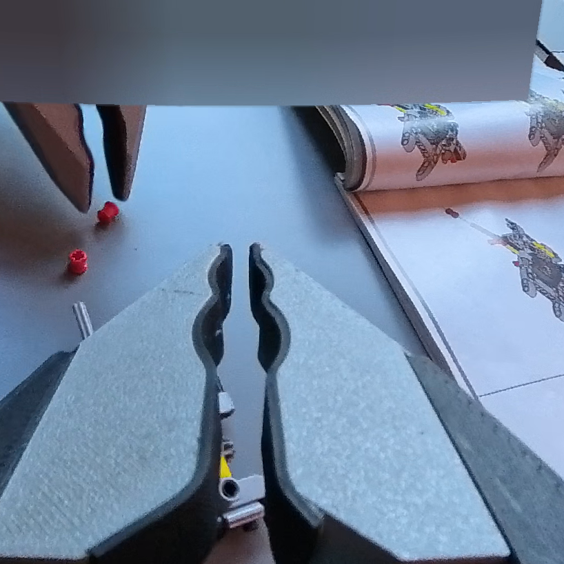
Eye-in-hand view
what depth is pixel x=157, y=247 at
It's about 249 mm away.
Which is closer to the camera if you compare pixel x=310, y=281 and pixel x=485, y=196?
Pixel x=310, y=281 is in front.
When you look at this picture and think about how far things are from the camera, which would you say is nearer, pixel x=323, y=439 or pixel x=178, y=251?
It's pixel x=323, y=439.
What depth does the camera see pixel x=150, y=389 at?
It's roughly 86 mm from the lens.
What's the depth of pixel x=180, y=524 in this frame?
68 mm from the camera.
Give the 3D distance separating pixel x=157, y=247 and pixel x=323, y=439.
Around 185 mm, point to point.
